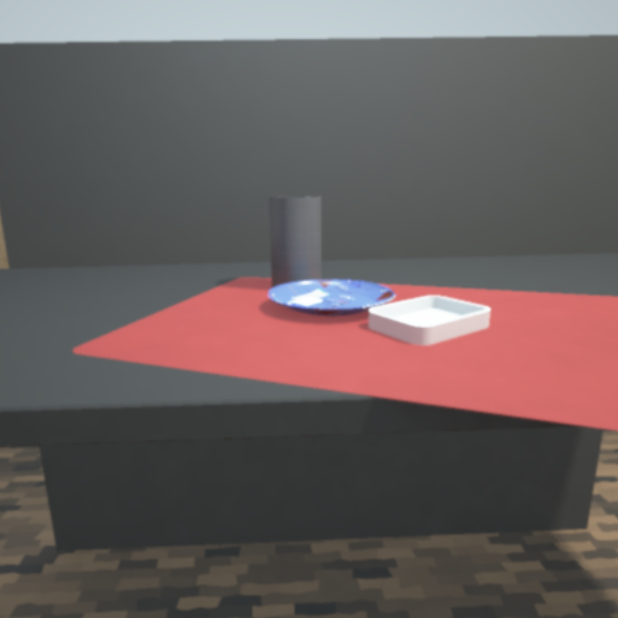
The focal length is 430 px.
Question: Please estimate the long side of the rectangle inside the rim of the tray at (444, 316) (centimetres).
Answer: 10

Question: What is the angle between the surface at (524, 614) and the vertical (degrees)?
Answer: 90

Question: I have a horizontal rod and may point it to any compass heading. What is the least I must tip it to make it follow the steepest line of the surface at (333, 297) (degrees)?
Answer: 1

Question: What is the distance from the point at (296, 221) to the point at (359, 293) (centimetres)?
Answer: 13

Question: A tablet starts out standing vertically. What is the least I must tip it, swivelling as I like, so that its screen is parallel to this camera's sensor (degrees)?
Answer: 15

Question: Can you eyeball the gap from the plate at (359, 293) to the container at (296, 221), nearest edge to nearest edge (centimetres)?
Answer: 1

